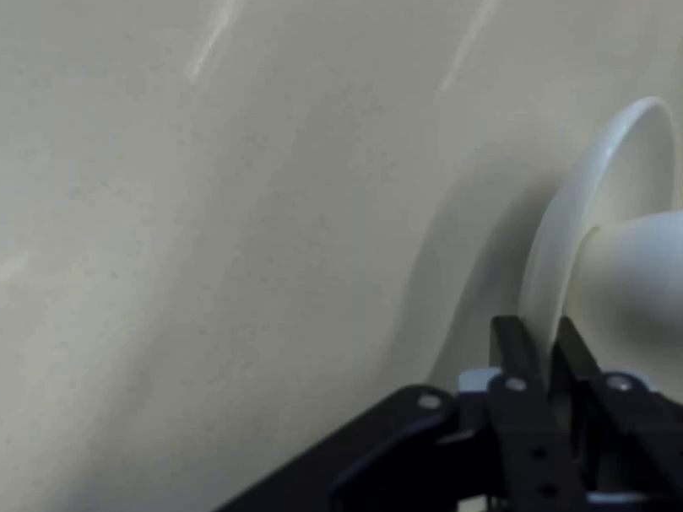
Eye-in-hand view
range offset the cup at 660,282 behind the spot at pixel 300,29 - 3.0 cm
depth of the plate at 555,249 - 16.1 cm
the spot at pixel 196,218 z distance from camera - 12.3 cm
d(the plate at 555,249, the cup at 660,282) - 3.2 cm
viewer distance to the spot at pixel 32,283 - 10.5 cm
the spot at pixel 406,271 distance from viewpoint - 16.9 cm
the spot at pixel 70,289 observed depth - 10.9 cm
